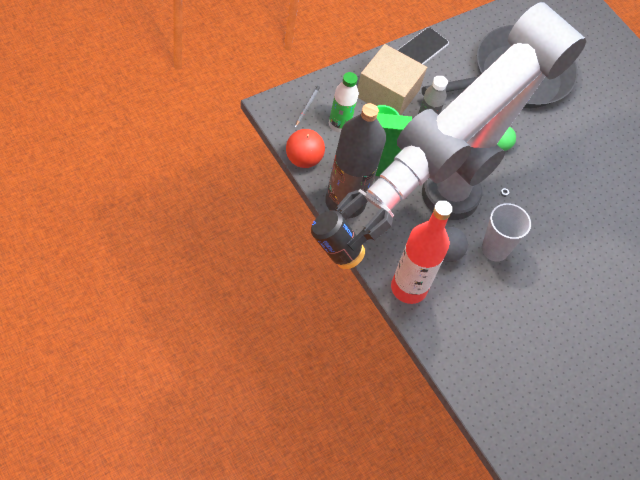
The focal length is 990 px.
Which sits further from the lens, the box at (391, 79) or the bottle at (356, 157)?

the box

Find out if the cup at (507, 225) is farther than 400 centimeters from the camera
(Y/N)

N

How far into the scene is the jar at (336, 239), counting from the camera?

~180 centimeters

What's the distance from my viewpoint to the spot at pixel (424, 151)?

~183 centimeters

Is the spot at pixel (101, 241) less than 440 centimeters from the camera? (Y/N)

Y

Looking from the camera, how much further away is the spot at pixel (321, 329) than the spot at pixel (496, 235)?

~84 centimeters

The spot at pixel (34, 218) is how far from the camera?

~288 centimeters

